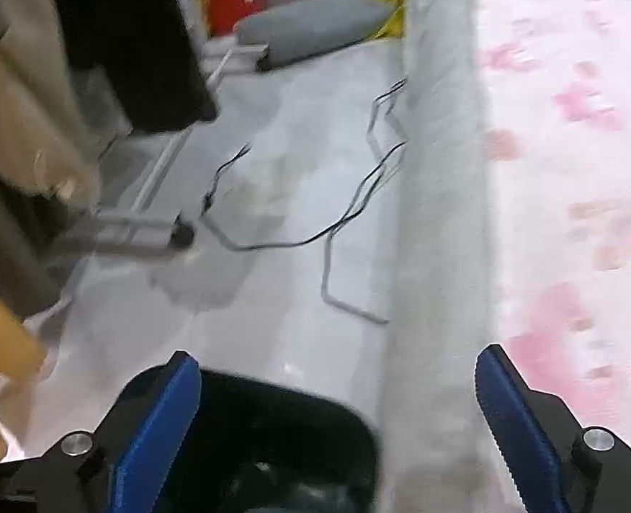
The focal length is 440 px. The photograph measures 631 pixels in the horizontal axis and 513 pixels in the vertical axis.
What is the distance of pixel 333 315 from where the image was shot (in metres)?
0.692

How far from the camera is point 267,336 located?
67.9 cm

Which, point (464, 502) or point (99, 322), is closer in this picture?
point (464, 502)

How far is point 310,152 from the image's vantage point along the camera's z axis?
94.7 cm

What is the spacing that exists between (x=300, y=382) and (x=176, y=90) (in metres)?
0.436

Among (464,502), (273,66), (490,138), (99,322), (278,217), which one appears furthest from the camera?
(273,66)

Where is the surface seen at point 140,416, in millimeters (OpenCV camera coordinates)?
(-37, 34, 84)

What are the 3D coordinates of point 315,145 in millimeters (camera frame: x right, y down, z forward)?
(0, -243, 958)

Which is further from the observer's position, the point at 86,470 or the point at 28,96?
the point at 28,96

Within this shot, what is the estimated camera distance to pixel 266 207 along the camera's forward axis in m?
0.849

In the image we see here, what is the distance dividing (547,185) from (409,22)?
849 millimetres

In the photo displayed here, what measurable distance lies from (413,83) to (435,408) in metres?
0.563

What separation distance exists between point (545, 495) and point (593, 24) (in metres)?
0.496

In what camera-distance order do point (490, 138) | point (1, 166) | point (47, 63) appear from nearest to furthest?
point (490, 138) < point (47, 63) < point (1, 166)

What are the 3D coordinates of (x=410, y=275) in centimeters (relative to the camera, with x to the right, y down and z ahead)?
(6.6, 1.4, 30.6)

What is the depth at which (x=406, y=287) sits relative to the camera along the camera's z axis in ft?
1.004

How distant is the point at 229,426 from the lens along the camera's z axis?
45.0 cm

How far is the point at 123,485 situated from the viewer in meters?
0.067

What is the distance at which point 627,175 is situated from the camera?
216 millimetres

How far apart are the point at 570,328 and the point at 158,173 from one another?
2.943 feet

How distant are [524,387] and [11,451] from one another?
2.639ft

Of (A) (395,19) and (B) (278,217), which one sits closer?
(B) (278,217)

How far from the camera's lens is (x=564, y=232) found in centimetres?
20.0
